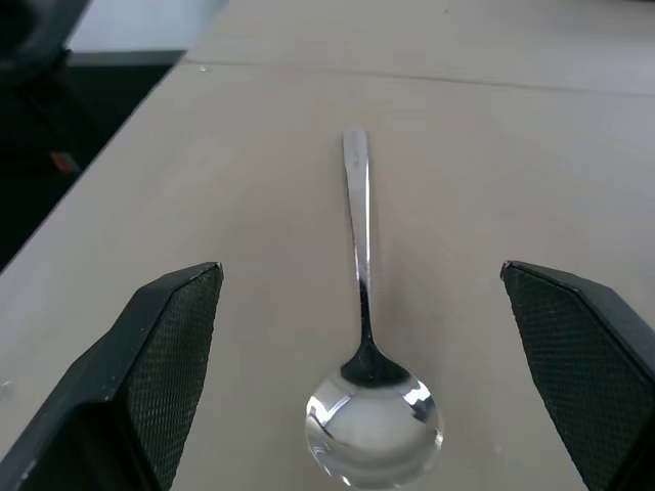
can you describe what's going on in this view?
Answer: a shiny metal spoon is lying on a pale, smooth surface with its bowl toward the camera and its handle pointing away. the two black gripper fingers are open on either side of it. past the left edge of the surface it's mostly dark.
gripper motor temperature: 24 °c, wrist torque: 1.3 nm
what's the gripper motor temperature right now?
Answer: the gripper motor is at 24 °c.
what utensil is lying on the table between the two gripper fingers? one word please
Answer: spoon
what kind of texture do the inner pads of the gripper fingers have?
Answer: a fine grid-like texture
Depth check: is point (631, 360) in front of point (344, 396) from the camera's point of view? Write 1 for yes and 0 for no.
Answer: 1
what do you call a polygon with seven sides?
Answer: a heptagon
